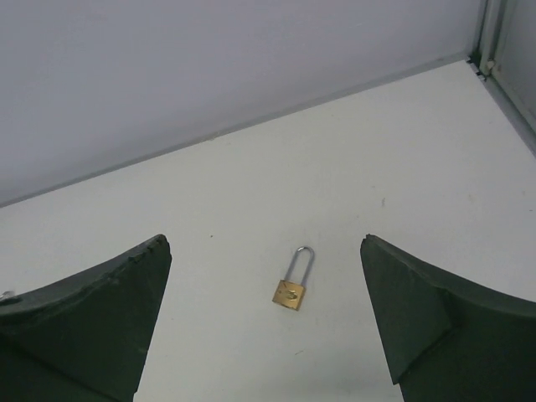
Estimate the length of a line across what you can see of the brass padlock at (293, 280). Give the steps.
Real span: about 7.5 cm
Edge pixels: (285, 306), (305, 246)
Span in the image = sqrt((305 - 285)^2 + (306 - 246)^2) = 63 px
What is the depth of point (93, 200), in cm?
58.7
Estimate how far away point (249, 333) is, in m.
0.35
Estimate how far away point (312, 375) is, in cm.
31.1
